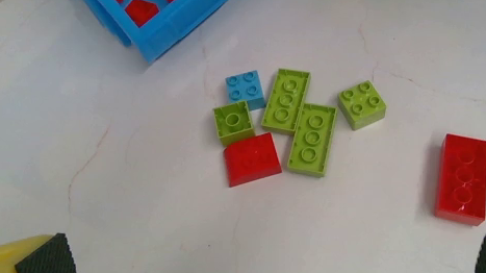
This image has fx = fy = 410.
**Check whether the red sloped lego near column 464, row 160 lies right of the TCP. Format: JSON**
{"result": true}

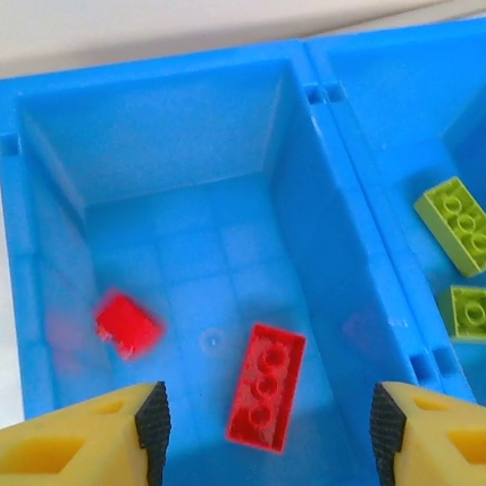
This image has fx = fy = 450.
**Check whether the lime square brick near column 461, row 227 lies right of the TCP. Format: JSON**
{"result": true}

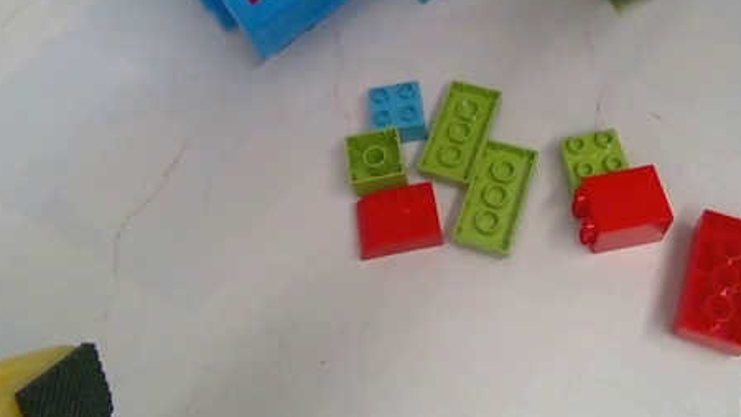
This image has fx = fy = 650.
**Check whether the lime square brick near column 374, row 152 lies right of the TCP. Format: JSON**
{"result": false}

